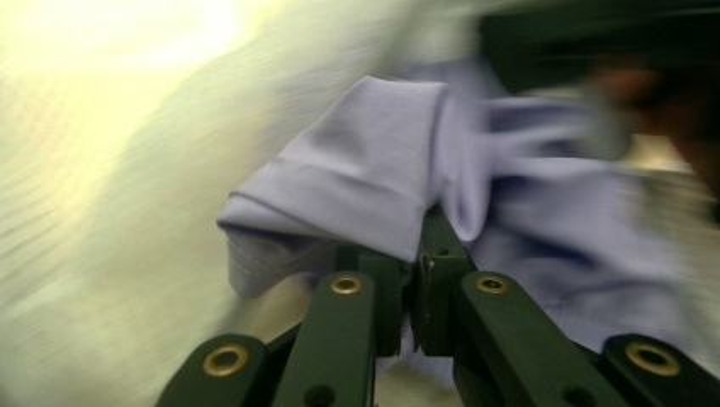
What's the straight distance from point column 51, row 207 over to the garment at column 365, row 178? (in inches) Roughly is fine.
~6 in

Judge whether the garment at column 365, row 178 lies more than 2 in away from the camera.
yes

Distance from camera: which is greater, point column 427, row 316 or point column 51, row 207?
point column 51, row 207

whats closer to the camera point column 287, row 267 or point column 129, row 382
point column 287, row 267

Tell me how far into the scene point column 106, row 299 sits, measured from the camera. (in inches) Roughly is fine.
~6 in

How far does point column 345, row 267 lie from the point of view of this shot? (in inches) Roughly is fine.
~4 in

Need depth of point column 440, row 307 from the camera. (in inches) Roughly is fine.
~3 in

